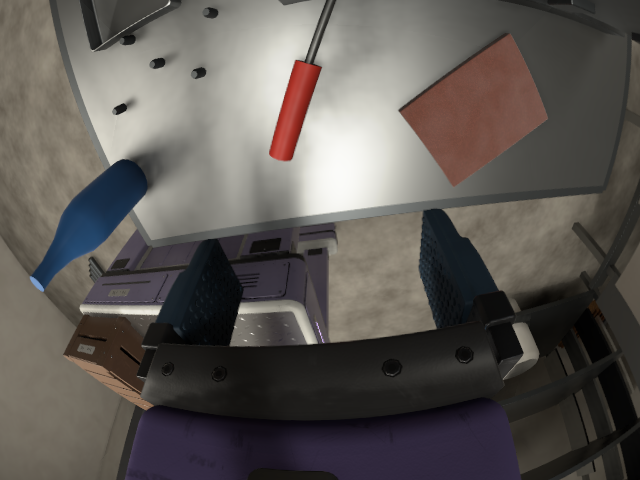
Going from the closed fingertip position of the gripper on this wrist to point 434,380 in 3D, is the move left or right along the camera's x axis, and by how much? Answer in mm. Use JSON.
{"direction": "right", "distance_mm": 24}

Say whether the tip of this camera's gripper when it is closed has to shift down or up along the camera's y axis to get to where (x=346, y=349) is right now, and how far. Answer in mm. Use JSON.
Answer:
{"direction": "down", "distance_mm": 19}

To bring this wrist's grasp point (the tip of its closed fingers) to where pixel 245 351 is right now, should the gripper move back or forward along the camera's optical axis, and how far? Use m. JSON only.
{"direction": "back", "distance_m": 0.064}

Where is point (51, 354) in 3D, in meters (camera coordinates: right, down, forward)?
(-3.641, 1.553, 2.205)

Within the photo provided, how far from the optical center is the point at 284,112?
0.331 m

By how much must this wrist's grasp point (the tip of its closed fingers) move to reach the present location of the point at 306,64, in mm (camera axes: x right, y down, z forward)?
(-18, -221, 156)

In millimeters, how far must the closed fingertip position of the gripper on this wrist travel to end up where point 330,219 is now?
351

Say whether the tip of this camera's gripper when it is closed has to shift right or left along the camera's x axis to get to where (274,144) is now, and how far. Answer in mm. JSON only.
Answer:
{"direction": "left", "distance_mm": 64}

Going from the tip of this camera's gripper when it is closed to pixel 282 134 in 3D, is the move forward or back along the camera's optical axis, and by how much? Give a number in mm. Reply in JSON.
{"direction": "forward", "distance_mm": 218}

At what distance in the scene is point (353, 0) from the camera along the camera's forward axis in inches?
10.06

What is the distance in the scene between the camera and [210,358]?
0.217ft

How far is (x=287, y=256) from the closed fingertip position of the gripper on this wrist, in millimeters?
465

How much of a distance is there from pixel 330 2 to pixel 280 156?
22.1 centimetres

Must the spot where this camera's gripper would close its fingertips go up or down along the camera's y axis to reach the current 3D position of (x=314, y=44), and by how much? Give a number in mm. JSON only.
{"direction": "up", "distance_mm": 249}

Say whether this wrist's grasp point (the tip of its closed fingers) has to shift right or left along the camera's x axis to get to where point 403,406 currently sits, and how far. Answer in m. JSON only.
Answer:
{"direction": "right", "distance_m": 0.017}

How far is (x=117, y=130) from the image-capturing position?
362mm

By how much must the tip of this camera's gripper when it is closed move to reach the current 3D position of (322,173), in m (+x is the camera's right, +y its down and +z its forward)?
(0.003, -0.112, 0.292)

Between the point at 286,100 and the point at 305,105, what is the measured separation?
0.026 m

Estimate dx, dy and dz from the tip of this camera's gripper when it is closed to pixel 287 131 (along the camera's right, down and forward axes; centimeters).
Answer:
(-4.4, -15.2, 21.4)
